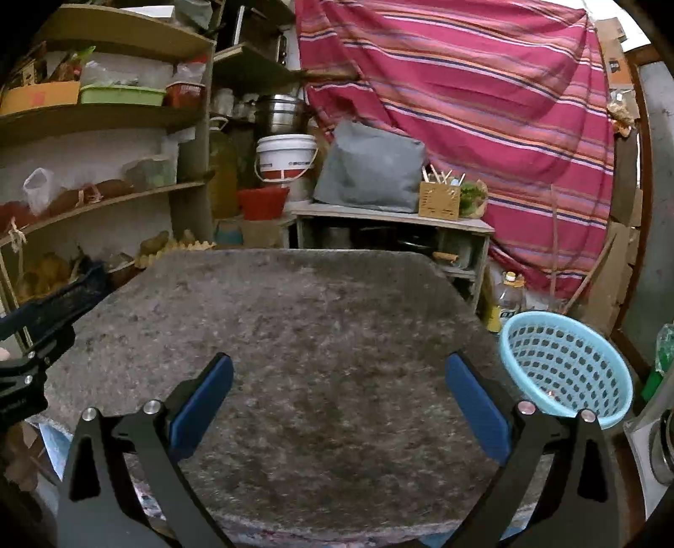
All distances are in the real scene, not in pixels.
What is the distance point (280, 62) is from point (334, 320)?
142.2 cm

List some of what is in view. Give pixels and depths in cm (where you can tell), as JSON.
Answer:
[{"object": "light blue perforated basket", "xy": [565, 366]}, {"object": "bottle", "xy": [508, 299], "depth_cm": 102.1}]

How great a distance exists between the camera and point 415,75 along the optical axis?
3.130ft

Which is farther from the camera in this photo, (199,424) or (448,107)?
(448,107)

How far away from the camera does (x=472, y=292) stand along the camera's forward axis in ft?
3.000

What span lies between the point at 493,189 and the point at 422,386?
1.208 metres

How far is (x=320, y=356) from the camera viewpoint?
11.49 inches

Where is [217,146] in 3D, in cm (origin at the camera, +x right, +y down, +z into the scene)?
(-53.6, -57.7, 95.6)

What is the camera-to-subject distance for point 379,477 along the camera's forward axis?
0.150 m

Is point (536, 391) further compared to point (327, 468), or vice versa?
point (536, 391)

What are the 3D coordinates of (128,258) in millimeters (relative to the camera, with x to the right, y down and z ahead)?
(-699, -62, 656)

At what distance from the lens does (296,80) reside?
3.699ft

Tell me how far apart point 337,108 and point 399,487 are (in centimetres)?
145.0

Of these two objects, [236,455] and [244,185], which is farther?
[244,185]

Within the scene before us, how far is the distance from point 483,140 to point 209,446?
1.420 m

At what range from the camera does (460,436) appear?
177mm

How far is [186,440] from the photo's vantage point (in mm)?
62

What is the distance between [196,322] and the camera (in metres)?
0.351
